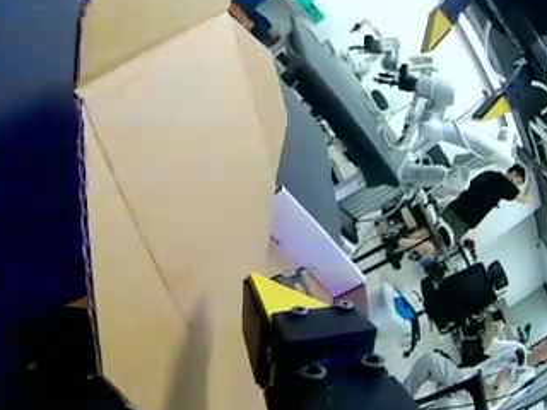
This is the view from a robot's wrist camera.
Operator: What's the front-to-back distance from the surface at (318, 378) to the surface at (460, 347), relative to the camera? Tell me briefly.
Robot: Around 4372 millimetres deeper.
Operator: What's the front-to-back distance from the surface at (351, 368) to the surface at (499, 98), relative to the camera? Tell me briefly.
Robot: Around 197 millimetres deeper.
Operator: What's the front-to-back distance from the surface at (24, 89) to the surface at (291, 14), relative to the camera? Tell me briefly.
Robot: Around 3897 millimetres deeper.
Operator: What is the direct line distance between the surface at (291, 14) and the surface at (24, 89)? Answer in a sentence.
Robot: That's roughly 4535 millimetres.
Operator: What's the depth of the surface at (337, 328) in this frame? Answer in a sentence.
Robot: The depth is 88 millimetres.
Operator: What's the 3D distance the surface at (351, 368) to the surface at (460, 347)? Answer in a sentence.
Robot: I get 5567 millimetres.
